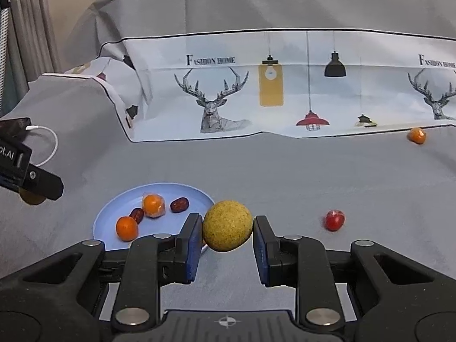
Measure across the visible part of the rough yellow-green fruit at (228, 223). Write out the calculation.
Actual size: about 2.2 cm
Endpoints: (228, 200), (228, 251)
Size in pixels = 251 - 200 = 51 px
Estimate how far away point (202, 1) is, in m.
0.78
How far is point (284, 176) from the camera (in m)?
0.60
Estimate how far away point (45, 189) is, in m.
0.17
